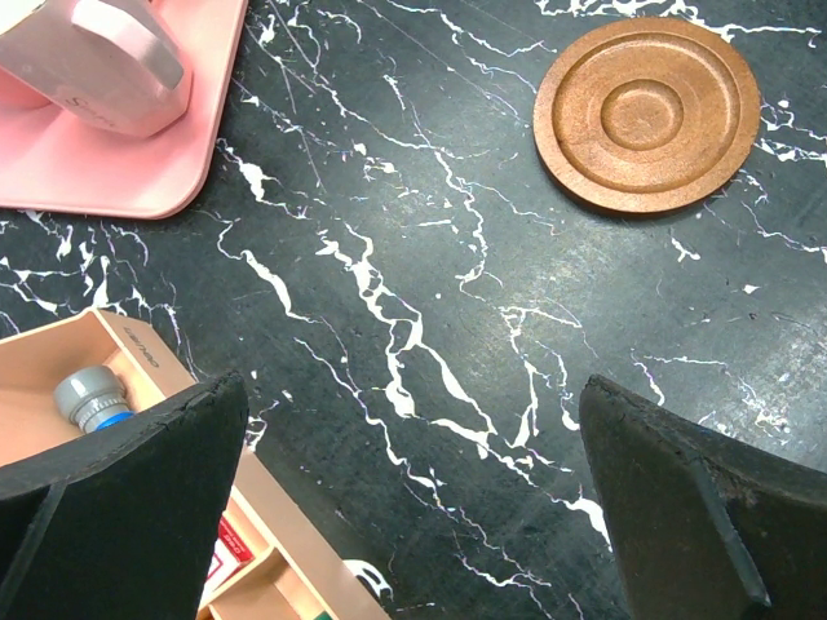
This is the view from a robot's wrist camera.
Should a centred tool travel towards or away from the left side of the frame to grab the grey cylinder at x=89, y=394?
towards
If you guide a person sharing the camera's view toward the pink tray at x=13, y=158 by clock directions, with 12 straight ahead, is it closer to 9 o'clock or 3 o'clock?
9 o'clock
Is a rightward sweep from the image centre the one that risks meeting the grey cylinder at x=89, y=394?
no
